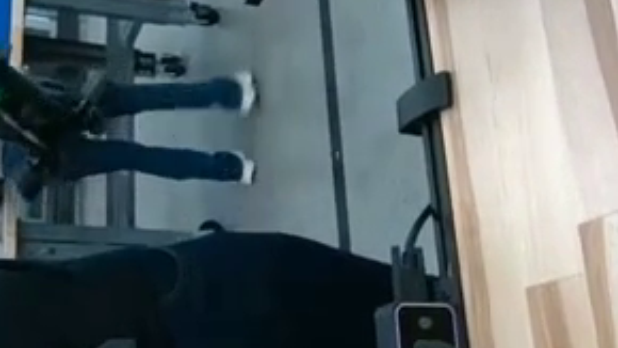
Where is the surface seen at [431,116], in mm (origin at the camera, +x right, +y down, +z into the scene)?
(87, -40, 534)

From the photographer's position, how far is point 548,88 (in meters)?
0.44

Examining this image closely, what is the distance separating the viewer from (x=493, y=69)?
48.2 centimetres

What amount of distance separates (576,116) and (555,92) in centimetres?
2.3

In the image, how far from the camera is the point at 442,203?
513 millimetres

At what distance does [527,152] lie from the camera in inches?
17.56

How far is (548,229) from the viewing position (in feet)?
1.40

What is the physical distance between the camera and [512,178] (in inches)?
17.88

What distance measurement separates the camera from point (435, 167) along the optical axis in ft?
1.72

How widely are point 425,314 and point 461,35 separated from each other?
0.642 feet

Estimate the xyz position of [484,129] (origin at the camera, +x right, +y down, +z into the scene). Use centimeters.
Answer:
(11.3, -2.8, 48.3)

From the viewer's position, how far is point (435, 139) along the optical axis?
1.741 ft

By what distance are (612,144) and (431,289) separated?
15.1 centimetres

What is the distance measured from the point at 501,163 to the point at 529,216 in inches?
1.67

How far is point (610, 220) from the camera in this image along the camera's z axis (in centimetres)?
38.8

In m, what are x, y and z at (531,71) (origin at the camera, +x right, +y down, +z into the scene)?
(0.131, -0.060, 0.451)
